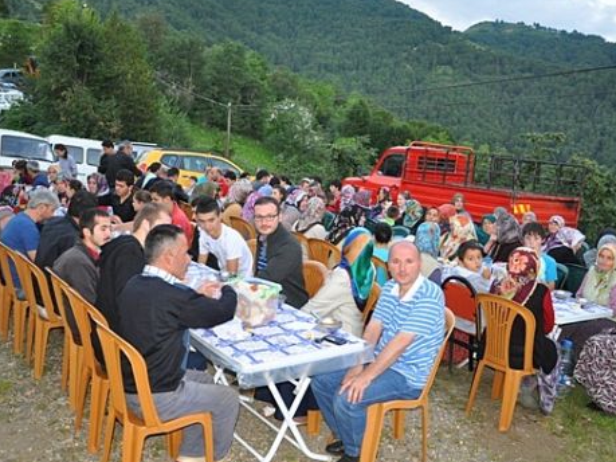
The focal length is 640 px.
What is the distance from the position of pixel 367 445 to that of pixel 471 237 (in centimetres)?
412

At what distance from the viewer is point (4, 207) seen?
6.38 m

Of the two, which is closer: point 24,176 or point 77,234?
point 77,234

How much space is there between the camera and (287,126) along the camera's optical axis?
40.4 metres

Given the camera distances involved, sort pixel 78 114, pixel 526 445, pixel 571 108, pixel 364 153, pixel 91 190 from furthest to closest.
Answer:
pixel 571 108, pixel 364 153, pixel 78 114, pixel 91 190, pixel 526 445

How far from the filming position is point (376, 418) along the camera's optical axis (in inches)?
143

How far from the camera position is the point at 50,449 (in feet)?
12.6

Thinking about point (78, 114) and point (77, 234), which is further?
point (78, 114)

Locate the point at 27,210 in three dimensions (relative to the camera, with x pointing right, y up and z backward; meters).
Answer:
(-2.46, 0.18, -5.66)

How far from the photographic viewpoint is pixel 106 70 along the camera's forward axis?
25.2 meters

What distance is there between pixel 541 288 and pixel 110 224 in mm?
3074

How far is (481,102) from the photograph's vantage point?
68.9 metres

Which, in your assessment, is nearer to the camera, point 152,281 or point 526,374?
point 152,281

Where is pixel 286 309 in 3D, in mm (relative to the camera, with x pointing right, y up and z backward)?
(-139, -508, -4163)

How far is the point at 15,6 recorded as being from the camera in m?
80.2

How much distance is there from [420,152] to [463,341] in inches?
369

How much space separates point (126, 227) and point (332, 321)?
9.97 feet

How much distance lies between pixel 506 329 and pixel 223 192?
7.47 meters

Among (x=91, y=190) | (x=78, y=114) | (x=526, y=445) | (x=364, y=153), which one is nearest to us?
(x=526, y=445)

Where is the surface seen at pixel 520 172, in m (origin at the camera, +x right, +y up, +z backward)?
(4.39, 1.21, -13.28)

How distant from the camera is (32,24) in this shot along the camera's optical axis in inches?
2214

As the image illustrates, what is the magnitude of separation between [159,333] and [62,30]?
79.7 feet

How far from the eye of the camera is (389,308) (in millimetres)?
3841
